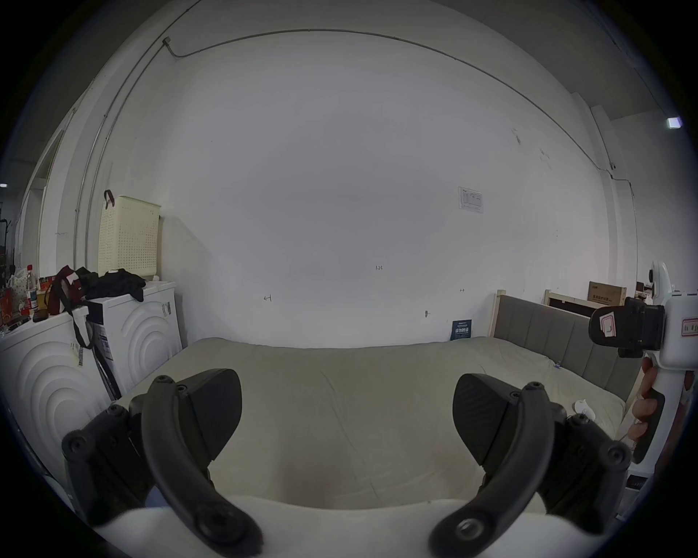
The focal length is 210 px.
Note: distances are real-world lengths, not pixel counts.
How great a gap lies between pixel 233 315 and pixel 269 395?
2.135ft

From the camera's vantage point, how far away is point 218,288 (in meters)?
1.08

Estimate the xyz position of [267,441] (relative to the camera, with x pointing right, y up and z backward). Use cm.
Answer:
(-22.8, -45.0, -42.9)

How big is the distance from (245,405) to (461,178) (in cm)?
172.5

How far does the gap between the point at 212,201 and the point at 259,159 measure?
38.8 cm

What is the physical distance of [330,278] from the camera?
1157mm

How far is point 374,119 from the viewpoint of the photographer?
107.8 cm

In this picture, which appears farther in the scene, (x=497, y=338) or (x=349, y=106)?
(x=497, y=338)

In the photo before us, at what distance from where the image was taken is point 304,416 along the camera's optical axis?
1.842ft

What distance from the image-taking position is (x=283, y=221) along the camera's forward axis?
43.00 inches

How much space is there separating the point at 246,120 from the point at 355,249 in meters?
1.14

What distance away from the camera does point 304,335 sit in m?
1.17

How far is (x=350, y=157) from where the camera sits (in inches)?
43.06

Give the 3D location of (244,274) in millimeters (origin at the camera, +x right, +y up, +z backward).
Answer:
(-610, 32, -1096)

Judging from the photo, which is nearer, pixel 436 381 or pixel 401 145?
pixel 436 381

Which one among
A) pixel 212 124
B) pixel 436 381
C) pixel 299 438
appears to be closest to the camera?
pixel 299 438

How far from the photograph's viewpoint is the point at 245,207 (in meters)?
1.05

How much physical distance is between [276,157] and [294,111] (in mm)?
369

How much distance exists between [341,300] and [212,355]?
76.9 cm

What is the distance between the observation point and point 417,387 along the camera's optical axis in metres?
0.74

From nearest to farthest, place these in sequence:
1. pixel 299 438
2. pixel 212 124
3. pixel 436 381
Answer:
pixel 299 438 → pixel 436 381 → pixel 212 124

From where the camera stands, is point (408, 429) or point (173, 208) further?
point (173, 208)

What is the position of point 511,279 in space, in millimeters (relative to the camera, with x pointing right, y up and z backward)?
(1308, 4, -1332)
